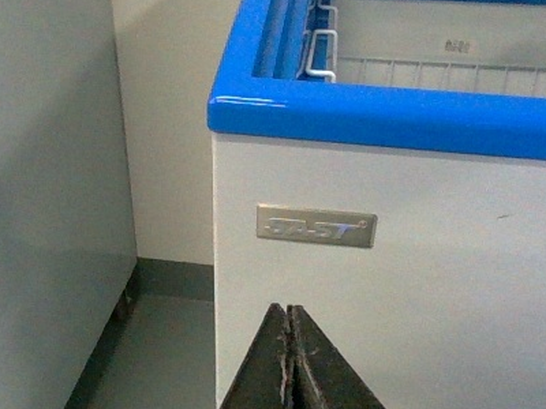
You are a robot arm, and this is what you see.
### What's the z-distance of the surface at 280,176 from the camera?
That's 31.6 cm.

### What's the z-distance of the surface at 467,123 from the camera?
That's 28.4 cm.

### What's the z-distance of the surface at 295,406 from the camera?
That's 8.2 cm.

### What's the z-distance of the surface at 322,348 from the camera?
That's 8.5 cm.

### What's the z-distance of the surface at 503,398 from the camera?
That's 39.7 cm.

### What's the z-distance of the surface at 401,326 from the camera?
That's 36.7 cm.

